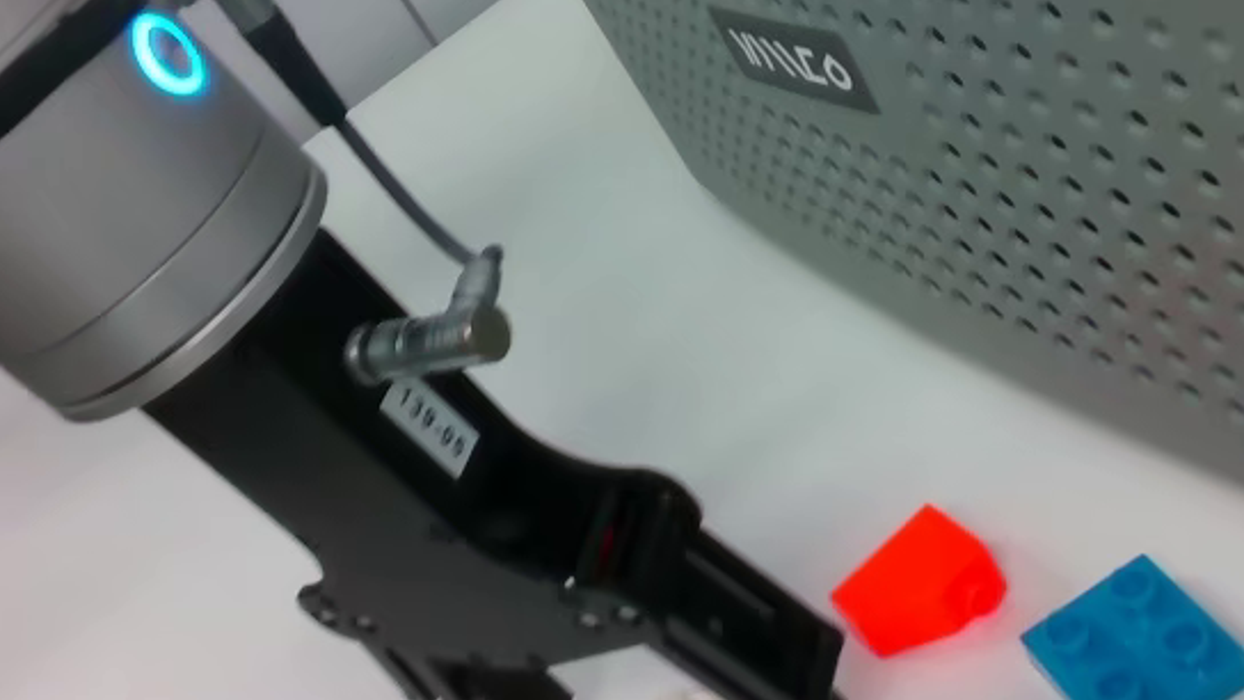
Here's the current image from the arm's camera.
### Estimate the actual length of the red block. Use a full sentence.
At full length, the red block measures close to 3.3 cm.

